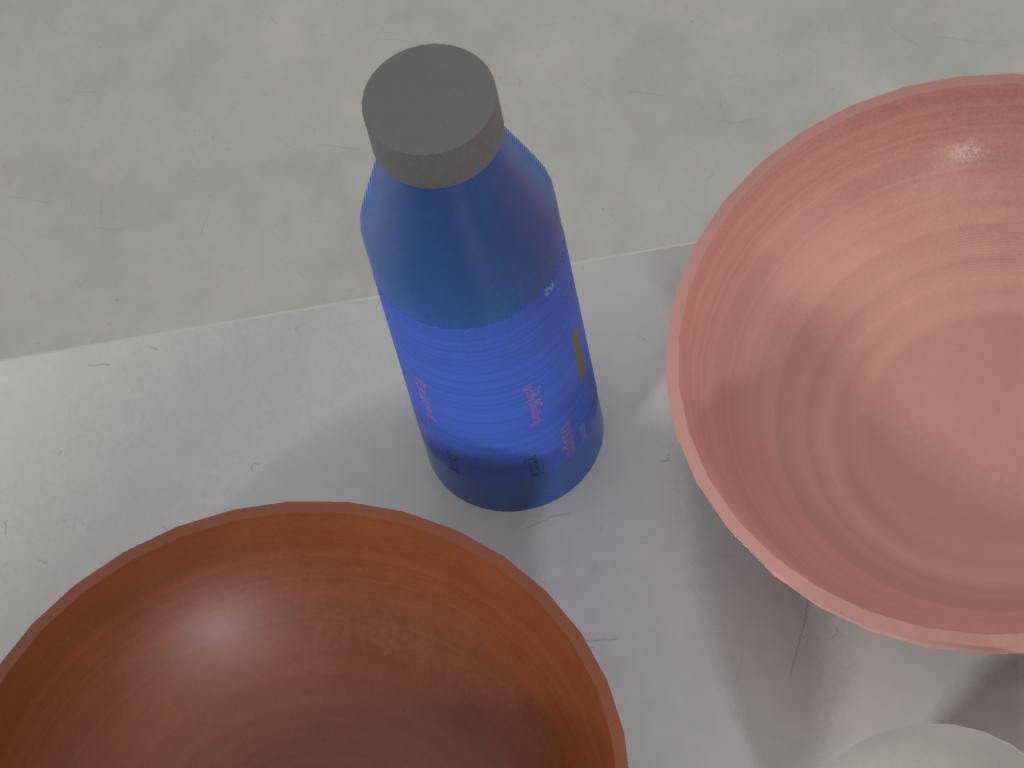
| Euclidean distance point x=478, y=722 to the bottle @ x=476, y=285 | 113 mm |
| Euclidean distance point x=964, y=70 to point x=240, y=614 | 1051 mm |
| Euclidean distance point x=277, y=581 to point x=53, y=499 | 84 mm |
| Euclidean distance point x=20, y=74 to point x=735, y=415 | 1109 mm |
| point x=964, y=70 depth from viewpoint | 1840 mm |
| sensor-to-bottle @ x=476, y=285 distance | 801 mm |
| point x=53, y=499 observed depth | 908 mm |
